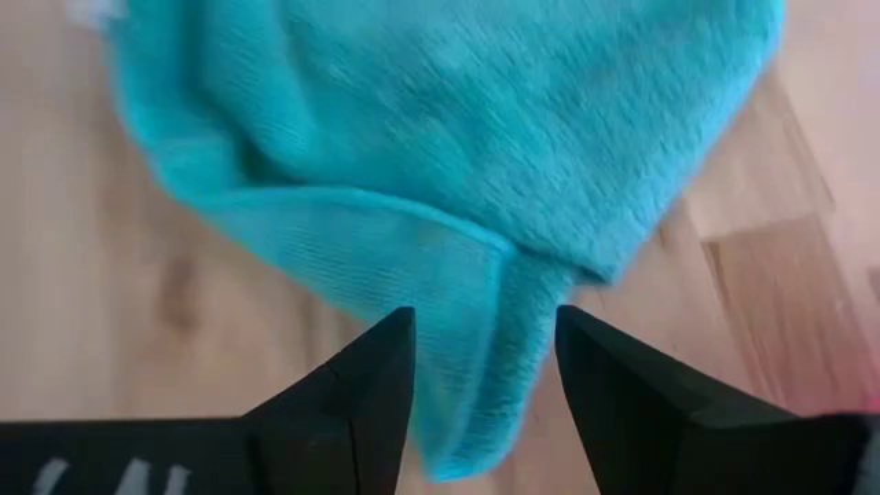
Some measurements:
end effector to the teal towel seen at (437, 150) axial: 7.1 cm
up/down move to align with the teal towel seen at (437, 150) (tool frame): 3.2 cm up
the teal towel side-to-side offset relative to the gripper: 1.4 cm to the left
